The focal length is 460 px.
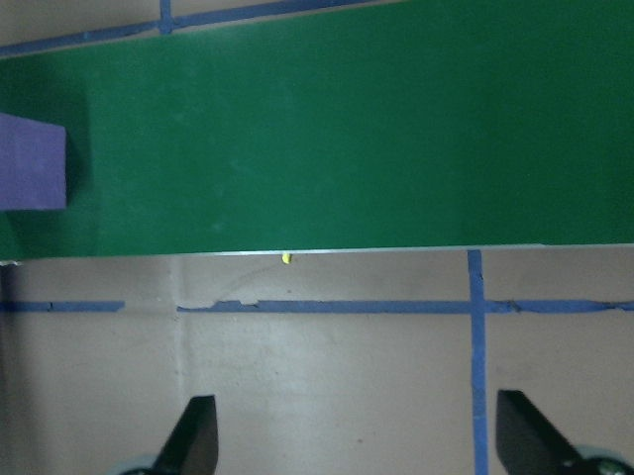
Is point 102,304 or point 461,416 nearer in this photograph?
point 461,416

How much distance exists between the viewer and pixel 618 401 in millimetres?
331

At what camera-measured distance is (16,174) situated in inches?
11.83

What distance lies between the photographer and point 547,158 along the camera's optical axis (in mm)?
266

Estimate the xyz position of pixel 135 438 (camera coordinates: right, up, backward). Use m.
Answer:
(-0.172, -0.188, -0.424)

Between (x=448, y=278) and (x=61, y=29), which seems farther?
(x=61, y=29)

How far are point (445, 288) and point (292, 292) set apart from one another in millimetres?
123

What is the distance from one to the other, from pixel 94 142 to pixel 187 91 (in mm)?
80

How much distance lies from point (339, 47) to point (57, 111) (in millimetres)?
208

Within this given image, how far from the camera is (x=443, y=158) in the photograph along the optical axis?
27.8cm

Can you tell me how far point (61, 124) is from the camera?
329 millimetres

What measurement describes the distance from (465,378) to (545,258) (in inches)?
4.30

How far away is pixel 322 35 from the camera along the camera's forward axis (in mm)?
284

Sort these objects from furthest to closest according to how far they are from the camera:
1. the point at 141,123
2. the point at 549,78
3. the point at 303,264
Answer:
1. the point at 303,264
2. the point at 141,123
3. the point at 549,78

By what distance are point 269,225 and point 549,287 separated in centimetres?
20.9

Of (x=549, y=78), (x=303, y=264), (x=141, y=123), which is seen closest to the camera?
(x=549, y=78)

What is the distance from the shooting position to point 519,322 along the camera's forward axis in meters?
0.343

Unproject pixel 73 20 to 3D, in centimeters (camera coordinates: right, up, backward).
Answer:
(-22.0, 19.3, -40.7)

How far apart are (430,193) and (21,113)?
30.1 cm

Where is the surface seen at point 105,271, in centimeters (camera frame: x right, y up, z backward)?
(-19.7, -3.2, -41.9)

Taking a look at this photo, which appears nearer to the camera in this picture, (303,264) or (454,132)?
(454,132)

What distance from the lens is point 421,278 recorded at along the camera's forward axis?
1.171ft

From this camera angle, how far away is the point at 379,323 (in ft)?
1.202
